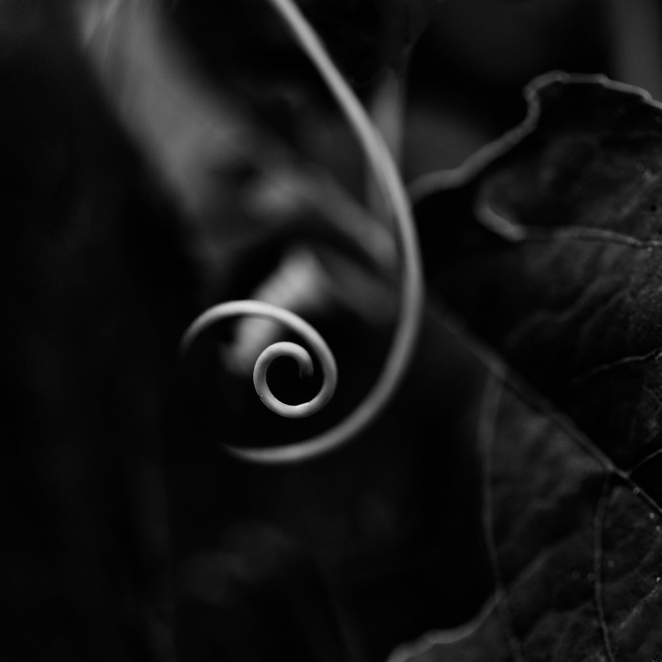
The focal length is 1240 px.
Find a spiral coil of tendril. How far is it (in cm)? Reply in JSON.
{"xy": [277, 353], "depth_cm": 9.1}
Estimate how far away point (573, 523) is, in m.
0.094
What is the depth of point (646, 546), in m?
0.085
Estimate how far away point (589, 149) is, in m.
0.097
